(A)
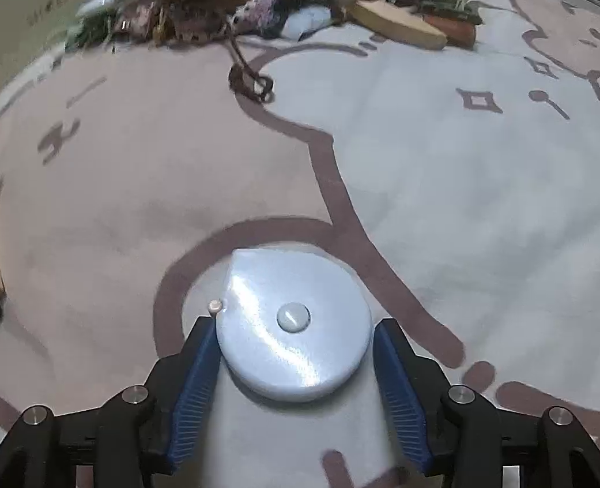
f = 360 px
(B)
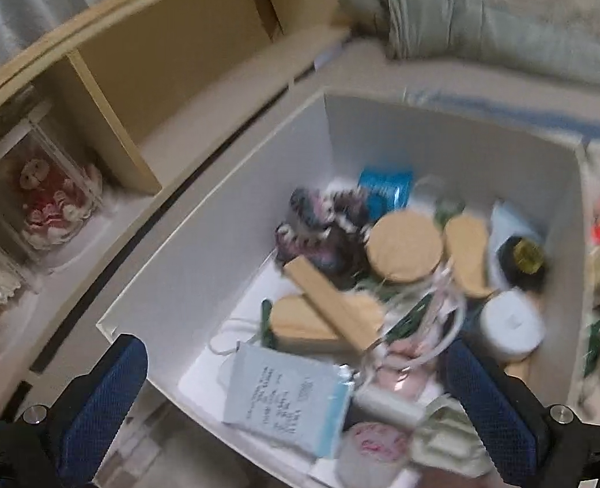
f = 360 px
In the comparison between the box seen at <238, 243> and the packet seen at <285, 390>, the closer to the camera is the packet.
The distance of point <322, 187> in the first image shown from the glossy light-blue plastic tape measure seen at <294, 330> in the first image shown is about 7.0 centimetres.
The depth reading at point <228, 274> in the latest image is 30.6 centimetres.
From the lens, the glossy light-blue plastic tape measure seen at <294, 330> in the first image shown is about 10.6 centimetres away.
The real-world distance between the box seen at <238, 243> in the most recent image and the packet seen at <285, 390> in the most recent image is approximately 13.0 centimetres.
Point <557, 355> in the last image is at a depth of 16.5 centimetres.
